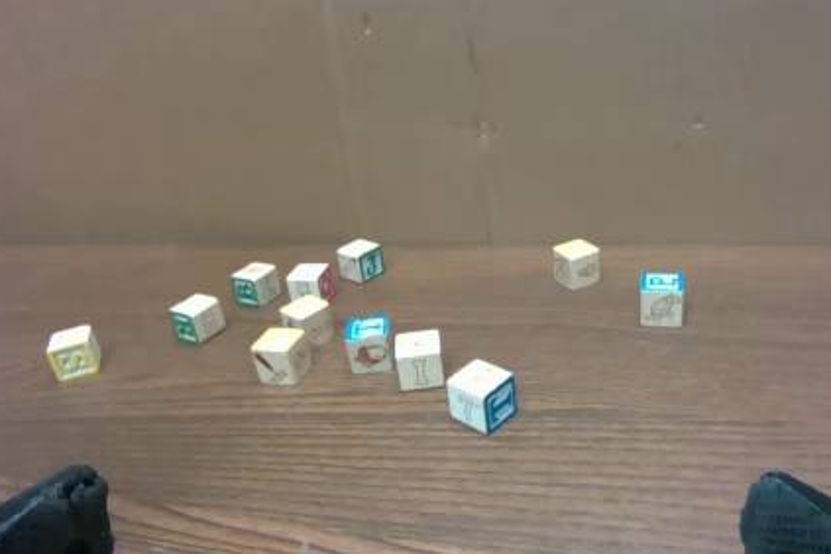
Measured against the printed cube @ (482,382), the green-faced cube @ (199,321) falls to the left in the image.
In this picture, the white cube @ (417,346) is positioned, with respect to the green-faced cube @ (199,321), to the right.
